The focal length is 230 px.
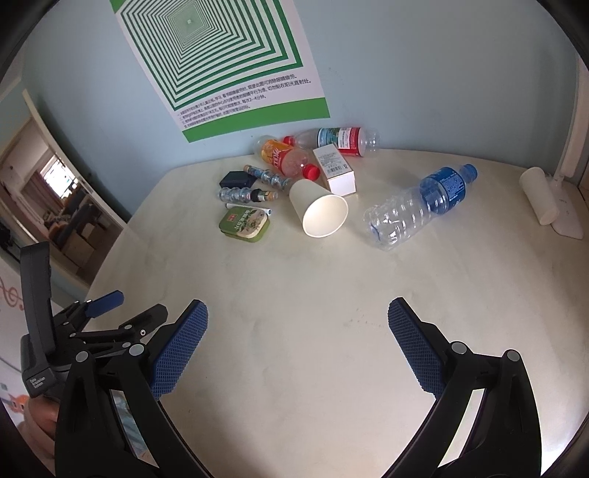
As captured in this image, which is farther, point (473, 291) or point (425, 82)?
point (425, 82)

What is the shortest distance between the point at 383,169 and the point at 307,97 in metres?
0.210

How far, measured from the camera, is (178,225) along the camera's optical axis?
18.22 inches

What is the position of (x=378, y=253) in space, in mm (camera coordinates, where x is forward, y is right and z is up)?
(286, 108, -16)

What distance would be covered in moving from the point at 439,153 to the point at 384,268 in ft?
0.953

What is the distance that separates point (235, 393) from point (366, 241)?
0.878 feet

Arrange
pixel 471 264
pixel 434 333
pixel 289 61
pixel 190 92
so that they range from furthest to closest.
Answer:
pixel 190 92, pixel 289 61, pixel 471 264, pixel 434 333

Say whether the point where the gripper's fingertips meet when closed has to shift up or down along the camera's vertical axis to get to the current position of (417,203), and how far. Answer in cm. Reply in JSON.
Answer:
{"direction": "up", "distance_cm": 8.9}

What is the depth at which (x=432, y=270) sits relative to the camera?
0.247m

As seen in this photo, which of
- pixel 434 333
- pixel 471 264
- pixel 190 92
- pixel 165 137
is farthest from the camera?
pixel 165 137

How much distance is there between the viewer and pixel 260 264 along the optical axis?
0.333 metres

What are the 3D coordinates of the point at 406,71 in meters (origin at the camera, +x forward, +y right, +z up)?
(0.278, 0.193, 0.299)

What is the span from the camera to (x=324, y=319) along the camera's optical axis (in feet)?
0.845

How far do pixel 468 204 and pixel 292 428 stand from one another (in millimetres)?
396

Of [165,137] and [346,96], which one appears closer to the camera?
[346,96]

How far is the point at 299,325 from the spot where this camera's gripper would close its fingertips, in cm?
14.8

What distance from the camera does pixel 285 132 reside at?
0.478m

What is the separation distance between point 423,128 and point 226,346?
0.509 meters

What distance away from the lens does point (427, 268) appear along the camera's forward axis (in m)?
0.251

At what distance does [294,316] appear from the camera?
0.890 ft

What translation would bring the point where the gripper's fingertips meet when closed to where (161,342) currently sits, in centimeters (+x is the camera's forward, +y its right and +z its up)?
(-5.7, -5.6, -0.4)

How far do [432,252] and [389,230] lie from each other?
0.068 m

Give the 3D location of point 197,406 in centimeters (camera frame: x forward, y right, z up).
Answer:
(22.2, -13.5, -22.3)

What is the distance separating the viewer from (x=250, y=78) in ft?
1.249

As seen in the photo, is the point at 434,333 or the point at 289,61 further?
the point at 289,61

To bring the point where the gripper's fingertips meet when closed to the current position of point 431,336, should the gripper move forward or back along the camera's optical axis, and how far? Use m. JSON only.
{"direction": "back", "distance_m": 0.055}

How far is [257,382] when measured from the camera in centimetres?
23.1
